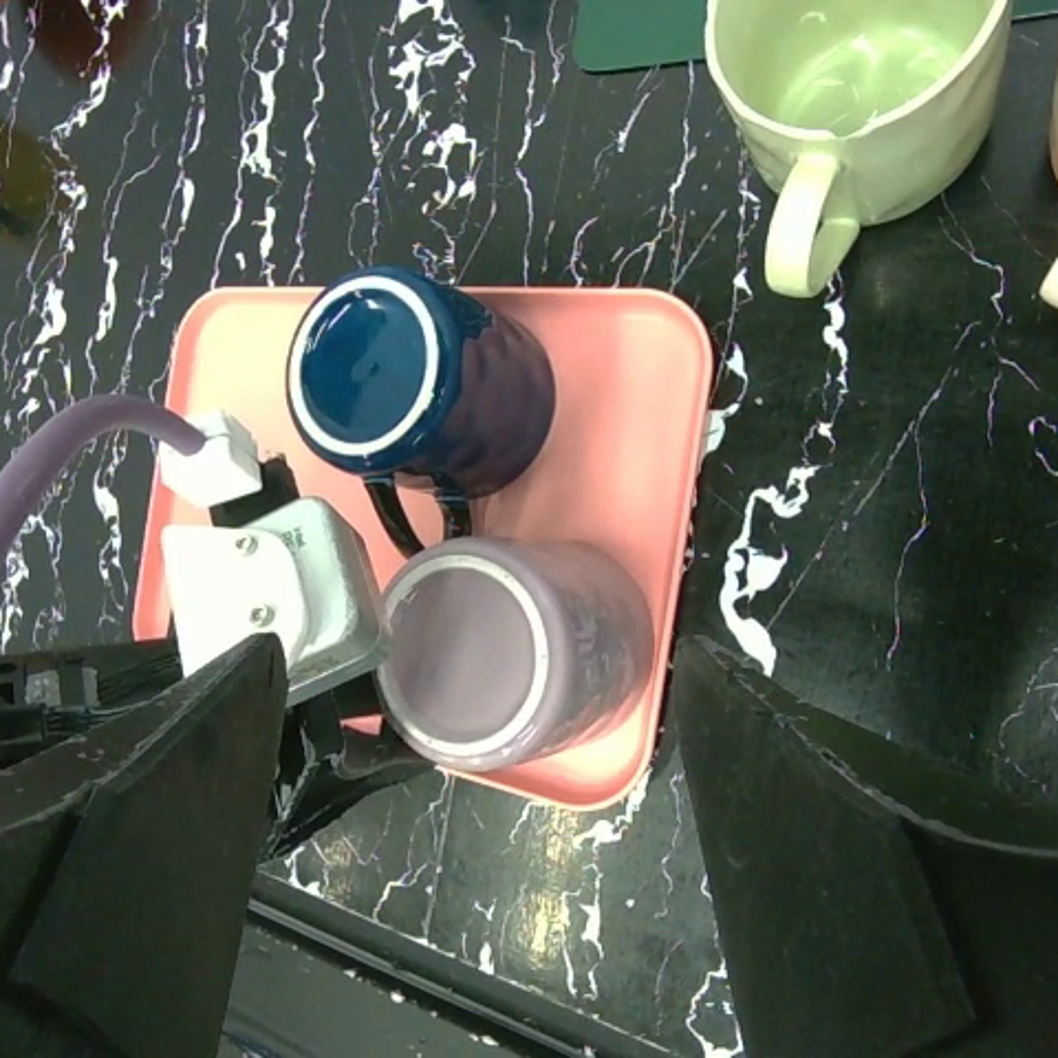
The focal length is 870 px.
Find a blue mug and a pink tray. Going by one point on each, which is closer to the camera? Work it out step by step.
Blue mug: pixel (417, 391), depth: about 32.0 cm
Pink tray: pixel (607, 483), depth: about 37.2 cm
Compare the depths: 32.0 < 37.2
Closer to the camera: blue mug
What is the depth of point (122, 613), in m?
0.513
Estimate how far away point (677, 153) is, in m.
0.370
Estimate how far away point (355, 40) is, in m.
0.458
